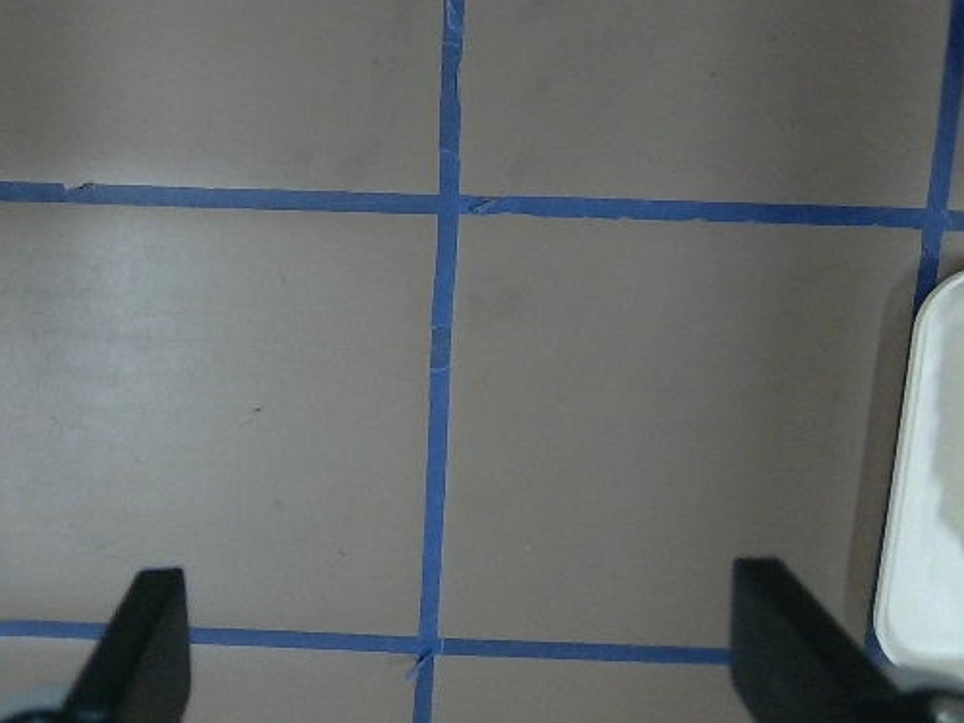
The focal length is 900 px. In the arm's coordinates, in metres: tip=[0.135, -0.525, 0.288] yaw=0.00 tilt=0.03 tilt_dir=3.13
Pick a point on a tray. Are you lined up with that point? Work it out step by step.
Tray: pixel (934, 531)
Spot straight below the gripper: (428, 311)
Offset right in the picture ≈ 0.259 m
Offset up in the picture ≈ -0.120 m
Picture right, in the arm's axes = (cos(yaw), sin(yaw)) = (cos(0.00), sin(0.00)) = (1.000, 0.000)
Picture up, in the arm's axes = (-sin(yaw), cos(yaw)) = (0.000, 1.000)
Move = offset right * picture right + offset up * picture up = 0.259 * (1.000, 0.000) + (-0.120) * (0.000, 1.000) = (0.259, -0.120) m
Target = tip + move = (0.135, -0.525) + (0.259, -0.120) = (0.394, -0.645) m
Length of the move = sqrt(0.259^2 + (-0.120)^2) = 0.285 m
Lined up (within 0.02 m)? 0.285 >= 0.02, so no
